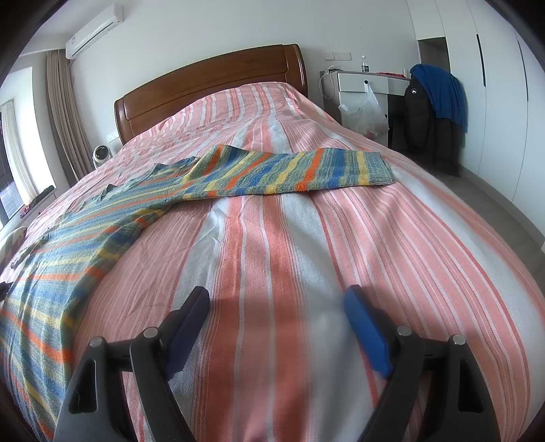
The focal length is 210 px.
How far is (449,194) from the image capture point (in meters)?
0.163

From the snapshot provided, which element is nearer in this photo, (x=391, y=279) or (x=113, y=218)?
(x=391, y=279)

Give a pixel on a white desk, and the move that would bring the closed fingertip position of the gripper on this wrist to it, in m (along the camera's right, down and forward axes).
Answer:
(364, 88), offset (0.623, -1.043, 0.981)

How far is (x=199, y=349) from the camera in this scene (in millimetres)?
87

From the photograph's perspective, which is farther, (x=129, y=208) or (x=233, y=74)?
(x=233, y=74)

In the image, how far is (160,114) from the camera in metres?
1.405

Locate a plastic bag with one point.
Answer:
(366, 114)

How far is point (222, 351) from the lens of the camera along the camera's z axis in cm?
8.6

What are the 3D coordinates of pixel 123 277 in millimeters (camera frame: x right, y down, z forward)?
(-123, 36, 135)

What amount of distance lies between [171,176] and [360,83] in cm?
143.7

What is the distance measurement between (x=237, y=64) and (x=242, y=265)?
1.801m

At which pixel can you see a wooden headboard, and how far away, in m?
(211,88), 1.343 m

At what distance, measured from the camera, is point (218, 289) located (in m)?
0.118

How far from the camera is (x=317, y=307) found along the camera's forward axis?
0.317ft

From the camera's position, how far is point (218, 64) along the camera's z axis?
4.074 feet

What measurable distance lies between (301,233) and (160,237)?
0.424 ft

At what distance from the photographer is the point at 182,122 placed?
1231mm

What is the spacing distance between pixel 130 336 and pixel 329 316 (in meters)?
0.114

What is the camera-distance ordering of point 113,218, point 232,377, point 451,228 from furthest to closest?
point 113,218
point 451,228
point 232,377

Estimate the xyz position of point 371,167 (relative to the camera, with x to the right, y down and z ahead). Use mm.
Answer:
(100, -69, 196)
